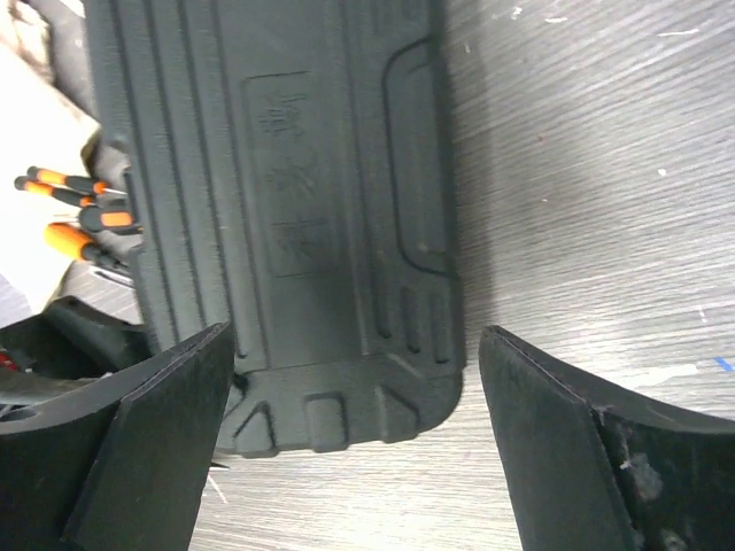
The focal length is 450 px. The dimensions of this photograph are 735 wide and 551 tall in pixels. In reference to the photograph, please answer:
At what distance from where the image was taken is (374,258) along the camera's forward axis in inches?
7.30

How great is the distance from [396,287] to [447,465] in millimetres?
145

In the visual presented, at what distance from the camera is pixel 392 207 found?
182mm

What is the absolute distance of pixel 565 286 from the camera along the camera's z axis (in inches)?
8.57

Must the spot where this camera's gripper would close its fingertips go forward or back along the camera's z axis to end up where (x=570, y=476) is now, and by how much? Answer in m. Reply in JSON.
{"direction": "back", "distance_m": 0.064}

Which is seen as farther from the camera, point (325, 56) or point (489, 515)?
point (489, 515)

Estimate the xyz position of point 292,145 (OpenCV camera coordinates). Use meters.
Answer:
(-0.027, -0.053, 0.176)

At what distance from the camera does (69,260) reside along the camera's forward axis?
46.4 cm

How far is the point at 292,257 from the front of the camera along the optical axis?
184mm

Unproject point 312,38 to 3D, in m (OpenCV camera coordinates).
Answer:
(-0.018, -0.092, 0.170)

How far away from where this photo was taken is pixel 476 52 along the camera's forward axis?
217 millimetres

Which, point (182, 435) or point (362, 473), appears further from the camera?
point (362, 473)

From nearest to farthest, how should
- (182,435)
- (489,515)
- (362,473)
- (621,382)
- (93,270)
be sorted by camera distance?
(182,435) < (621,382) < (489,515) < (362,473) < (93,270)

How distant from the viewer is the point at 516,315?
23.3 centimetres

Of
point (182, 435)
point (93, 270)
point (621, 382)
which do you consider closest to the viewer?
point (182, 435)

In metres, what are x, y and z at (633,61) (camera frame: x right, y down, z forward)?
(0.113, -0.091, 0.185)

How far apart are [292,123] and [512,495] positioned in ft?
0.481

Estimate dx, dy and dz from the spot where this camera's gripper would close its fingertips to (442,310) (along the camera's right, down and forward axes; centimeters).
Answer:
(3.6, -0.5, 4.1)

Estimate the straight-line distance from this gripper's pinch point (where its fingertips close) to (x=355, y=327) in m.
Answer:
0.042

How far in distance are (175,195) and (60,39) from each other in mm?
342

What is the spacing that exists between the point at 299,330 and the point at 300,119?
3.33 inches

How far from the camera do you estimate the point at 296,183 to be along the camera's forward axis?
0.178 metres

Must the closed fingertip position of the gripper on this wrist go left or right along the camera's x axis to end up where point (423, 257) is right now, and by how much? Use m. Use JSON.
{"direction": "right", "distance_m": 0.028}

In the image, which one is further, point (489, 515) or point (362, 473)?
point (362, 473)

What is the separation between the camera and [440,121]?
0.589 feet

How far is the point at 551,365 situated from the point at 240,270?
0.126 m

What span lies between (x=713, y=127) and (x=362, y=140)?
0.139 m
